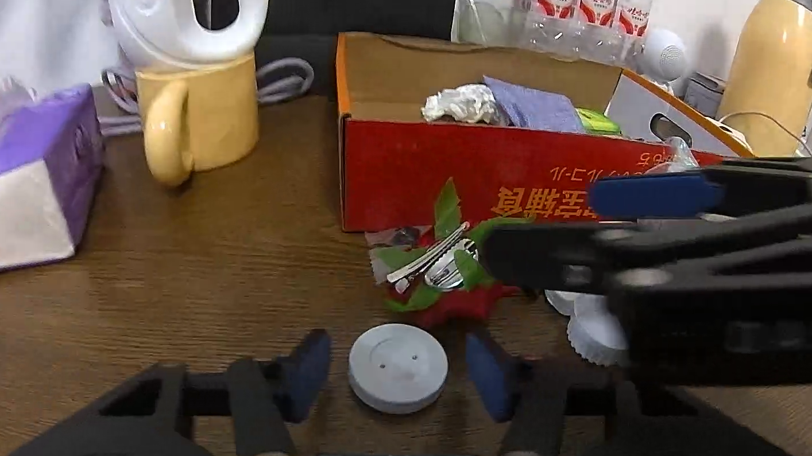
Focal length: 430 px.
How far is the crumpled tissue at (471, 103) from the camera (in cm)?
39.5
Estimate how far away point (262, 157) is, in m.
0.309
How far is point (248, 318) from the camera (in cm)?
18.7
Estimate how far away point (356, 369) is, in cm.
16.0
